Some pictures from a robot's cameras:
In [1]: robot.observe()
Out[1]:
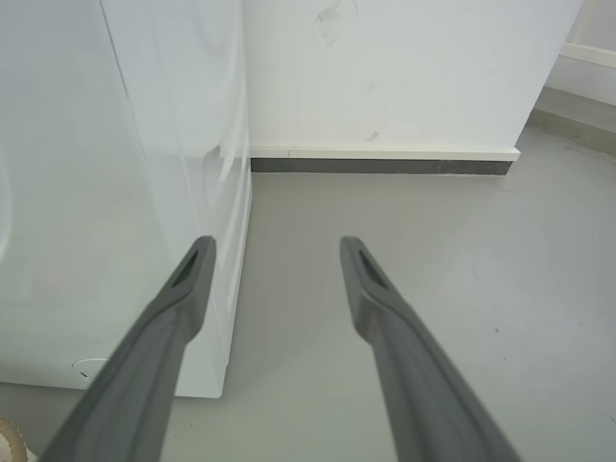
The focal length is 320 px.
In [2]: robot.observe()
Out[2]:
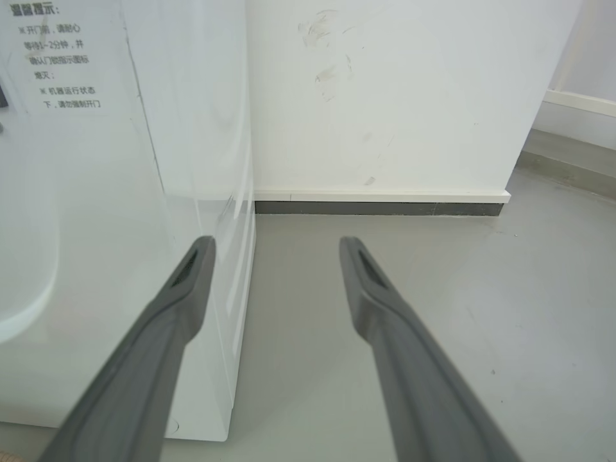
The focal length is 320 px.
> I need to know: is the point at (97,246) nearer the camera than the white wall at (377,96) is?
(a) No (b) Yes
(b)
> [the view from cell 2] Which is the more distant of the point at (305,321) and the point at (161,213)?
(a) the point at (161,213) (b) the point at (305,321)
(b)
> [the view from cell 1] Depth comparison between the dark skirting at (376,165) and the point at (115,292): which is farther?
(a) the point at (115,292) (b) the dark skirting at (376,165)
(b)
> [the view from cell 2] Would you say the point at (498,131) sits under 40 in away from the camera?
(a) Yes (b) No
(a)
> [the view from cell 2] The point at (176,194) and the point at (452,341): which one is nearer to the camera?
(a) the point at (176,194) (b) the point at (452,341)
(a)
